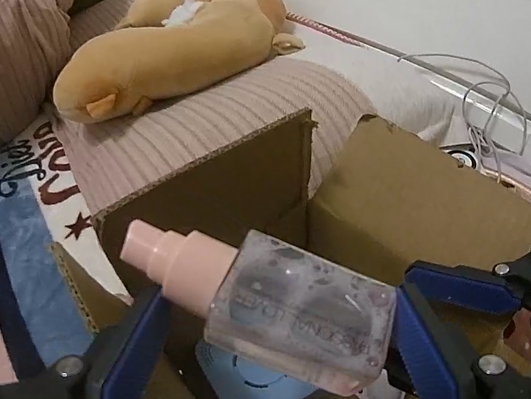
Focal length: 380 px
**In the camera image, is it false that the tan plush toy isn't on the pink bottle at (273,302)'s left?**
yes

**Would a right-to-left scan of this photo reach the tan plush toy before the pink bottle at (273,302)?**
no

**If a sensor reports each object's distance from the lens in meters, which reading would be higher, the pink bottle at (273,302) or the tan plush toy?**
the tan plush toy

